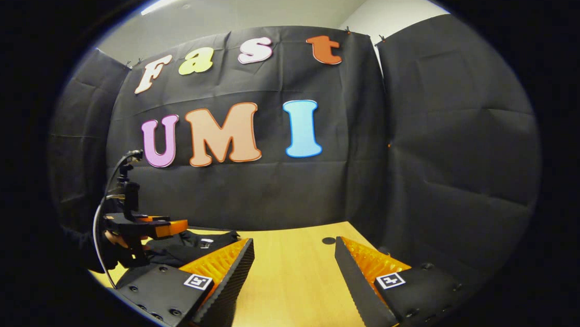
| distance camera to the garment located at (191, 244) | 53.6 centimetres |
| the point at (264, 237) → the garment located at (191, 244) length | 32.1 centimetres |
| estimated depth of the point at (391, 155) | 85.5 centimetres |
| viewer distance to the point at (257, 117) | 79.1 centimetres |
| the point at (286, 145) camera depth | 79.3 centimetres |
